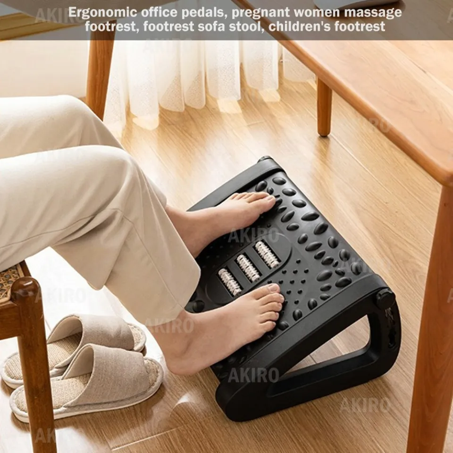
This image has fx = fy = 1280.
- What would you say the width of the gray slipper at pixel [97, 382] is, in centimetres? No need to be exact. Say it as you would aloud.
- twelve centimetres
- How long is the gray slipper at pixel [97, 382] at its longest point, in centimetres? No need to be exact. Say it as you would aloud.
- twenty-eight centimetres
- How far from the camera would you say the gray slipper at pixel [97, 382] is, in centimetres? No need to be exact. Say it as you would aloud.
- two hundred twenty-five centimetres
